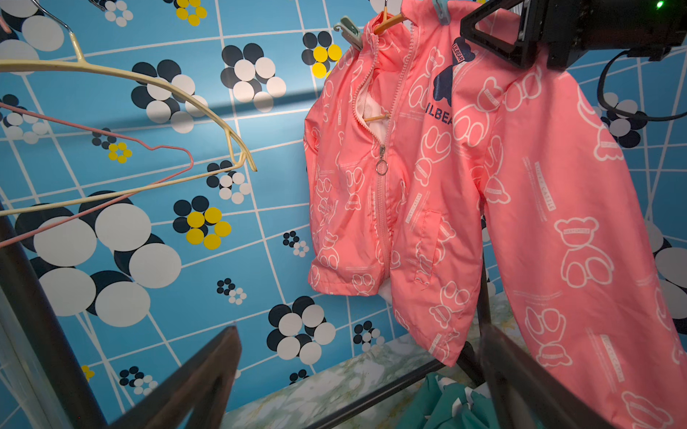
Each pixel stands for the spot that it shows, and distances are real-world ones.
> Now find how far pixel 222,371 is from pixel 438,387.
41.7 cm
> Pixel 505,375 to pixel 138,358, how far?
76.6 cm
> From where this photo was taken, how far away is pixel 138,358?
59.1 cm
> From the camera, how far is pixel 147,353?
59.3 cm
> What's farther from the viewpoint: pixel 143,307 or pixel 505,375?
pixel 143,307
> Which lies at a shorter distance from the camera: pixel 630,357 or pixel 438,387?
pixel 630,357
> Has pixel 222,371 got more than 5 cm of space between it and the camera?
yep
